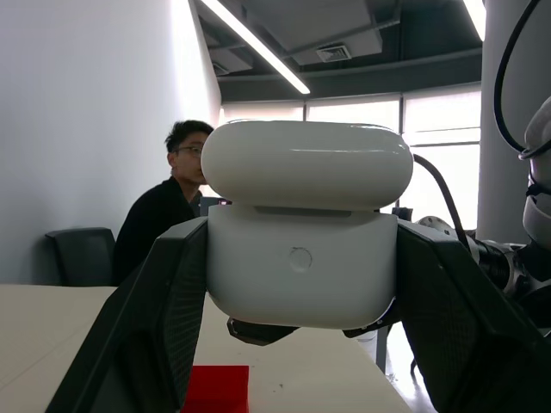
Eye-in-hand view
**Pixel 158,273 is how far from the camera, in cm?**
6.7

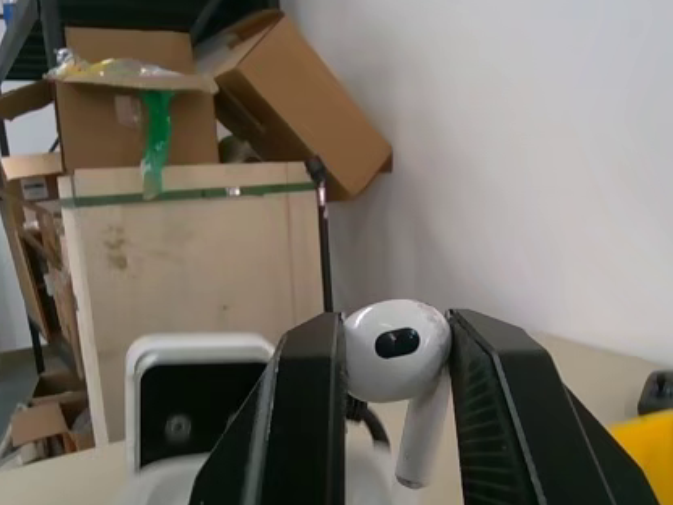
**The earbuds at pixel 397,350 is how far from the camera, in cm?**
9.7

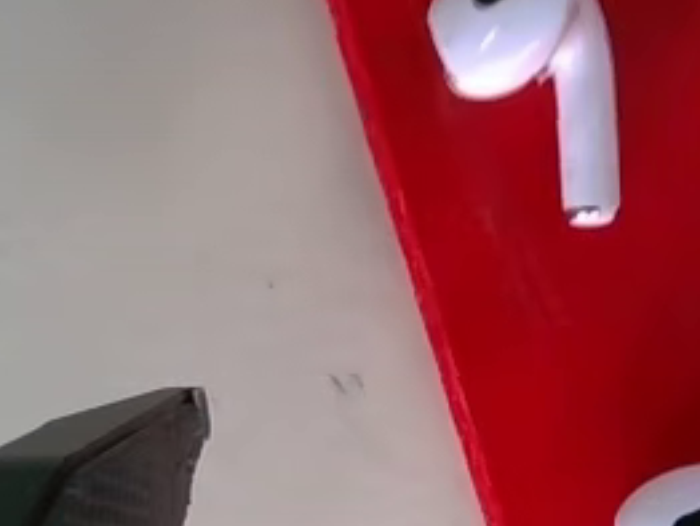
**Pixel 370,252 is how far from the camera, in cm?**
13.7

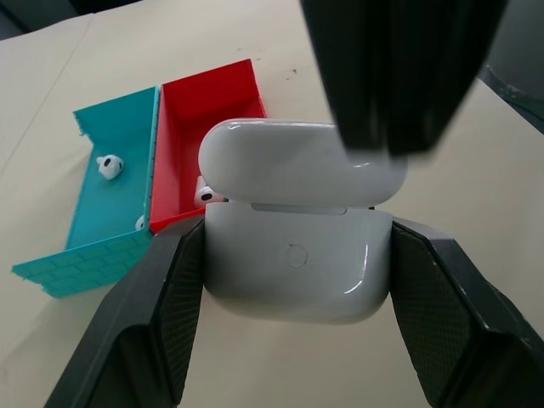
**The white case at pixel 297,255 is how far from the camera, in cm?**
8.4

